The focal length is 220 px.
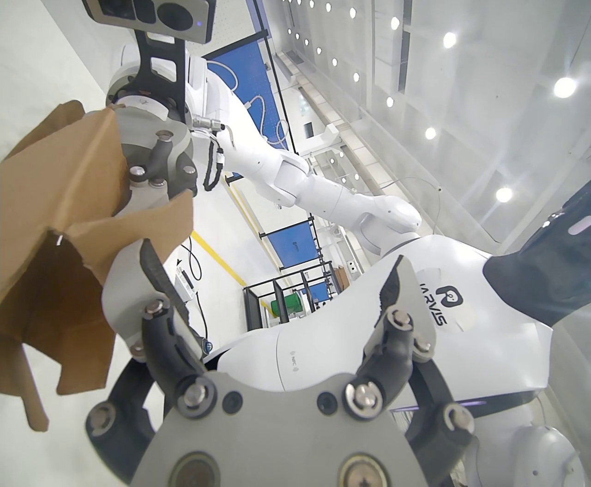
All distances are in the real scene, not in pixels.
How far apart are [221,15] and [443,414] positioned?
304.7 cm

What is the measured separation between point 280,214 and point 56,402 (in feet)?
12.671

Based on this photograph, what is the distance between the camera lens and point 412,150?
463.0 cm

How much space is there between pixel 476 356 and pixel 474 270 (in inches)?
5.16

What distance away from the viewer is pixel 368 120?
532.0 centimetres

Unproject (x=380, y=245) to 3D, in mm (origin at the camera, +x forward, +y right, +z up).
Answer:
(514, 229, 4)

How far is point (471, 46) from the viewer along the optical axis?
2.733 m

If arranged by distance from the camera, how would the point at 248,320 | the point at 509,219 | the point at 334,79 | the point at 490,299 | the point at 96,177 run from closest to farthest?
the point at 96,177 < the point at 490,299 < the point at 248,320 < the point at 509,219 < the point at 334,79

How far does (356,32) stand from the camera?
4452 mm

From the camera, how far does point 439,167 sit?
415.8cm

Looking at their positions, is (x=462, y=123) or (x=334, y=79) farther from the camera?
(x=334, y=79)

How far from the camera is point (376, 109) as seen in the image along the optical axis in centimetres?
503.7

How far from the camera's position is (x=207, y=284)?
1.833m

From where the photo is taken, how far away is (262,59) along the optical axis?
87.55 inches

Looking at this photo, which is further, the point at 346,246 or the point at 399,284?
the point at 346,246

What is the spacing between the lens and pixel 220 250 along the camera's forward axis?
2.329m

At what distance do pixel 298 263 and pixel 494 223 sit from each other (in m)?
3.443

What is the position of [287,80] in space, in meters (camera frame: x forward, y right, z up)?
(6.066, 0.145, 4.693)

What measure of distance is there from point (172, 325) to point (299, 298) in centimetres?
315.8

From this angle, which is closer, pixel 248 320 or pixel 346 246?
pixel 248 320

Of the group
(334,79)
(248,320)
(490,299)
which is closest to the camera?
(490,299)

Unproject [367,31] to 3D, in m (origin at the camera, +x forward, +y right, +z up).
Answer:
(4.110, 1.693, 4.310)

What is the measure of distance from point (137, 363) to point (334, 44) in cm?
734.1
